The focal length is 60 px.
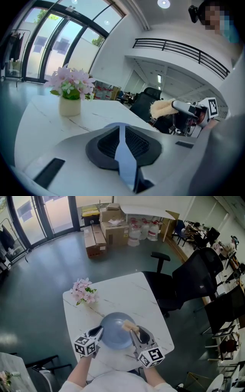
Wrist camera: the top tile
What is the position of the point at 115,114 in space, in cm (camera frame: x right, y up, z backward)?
(-4.9, -12.0, -38.0)

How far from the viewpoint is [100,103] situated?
0.426m

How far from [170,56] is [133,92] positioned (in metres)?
3.811

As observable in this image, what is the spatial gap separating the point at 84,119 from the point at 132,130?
232 mm

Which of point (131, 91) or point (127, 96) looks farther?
point (131, 91)

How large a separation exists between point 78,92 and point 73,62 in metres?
2.382

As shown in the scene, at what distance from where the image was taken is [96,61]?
73.50 inches

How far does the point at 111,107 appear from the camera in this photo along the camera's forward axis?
46.1 centimetres

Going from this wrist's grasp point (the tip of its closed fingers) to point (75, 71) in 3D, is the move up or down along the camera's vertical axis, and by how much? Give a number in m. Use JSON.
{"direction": "up", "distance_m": 0.156}

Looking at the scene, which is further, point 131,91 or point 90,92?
point 131,91

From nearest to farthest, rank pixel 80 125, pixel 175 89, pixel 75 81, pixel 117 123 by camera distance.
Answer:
pixel 75 81 → pixel 80 125 → pixel 117 123 → pixel 175 89

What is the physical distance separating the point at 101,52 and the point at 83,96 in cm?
244.2

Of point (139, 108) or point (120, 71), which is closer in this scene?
point (139, 108)

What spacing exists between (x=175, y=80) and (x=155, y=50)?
1685 mm

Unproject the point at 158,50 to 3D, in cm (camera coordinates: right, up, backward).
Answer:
(152.7, 201.5, -179.0)

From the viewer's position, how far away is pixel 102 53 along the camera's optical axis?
1.824 meters

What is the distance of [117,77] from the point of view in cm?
294.0

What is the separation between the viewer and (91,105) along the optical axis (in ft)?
1.125

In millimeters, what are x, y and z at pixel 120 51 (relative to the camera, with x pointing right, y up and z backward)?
(-103, 2123, -2275)

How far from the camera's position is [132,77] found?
3.891 meters

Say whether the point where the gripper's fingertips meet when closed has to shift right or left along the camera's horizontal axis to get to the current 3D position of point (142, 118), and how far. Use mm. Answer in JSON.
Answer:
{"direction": "right", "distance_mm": 323}

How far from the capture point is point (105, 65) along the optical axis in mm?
2176

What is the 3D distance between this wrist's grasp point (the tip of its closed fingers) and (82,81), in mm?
184

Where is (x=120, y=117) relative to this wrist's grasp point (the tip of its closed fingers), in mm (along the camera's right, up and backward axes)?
(-18, -84, -281)

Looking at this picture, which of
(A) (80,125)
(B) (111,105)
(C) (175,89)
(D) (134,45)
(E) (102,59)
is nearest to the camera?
(A) (80,125)

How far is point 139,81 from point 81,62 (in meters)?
4.303

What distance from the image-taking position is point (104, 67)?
7.250ft
